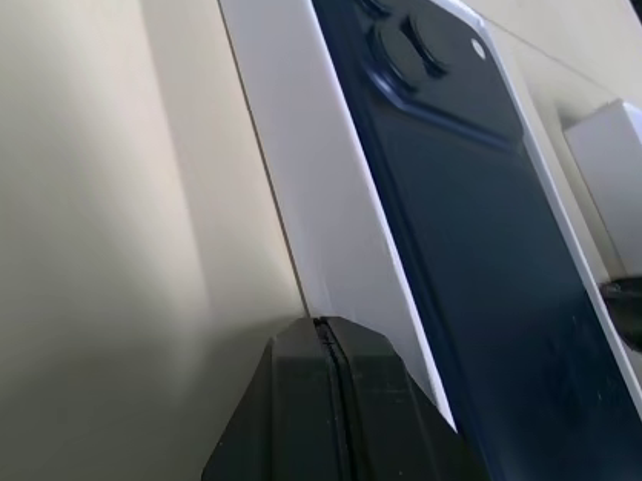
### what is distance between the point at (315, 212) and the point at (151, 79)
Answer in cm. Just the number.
3.7

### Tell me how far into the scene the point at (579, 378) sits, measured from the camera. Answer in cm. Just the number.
13.6

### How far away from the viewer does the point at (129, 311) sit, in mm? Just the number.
85

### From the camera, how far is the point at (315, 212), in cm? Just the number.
10.8

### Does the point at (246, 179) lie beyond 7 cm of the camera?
Yes.

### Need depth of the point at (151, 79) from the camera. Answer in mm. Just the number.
107

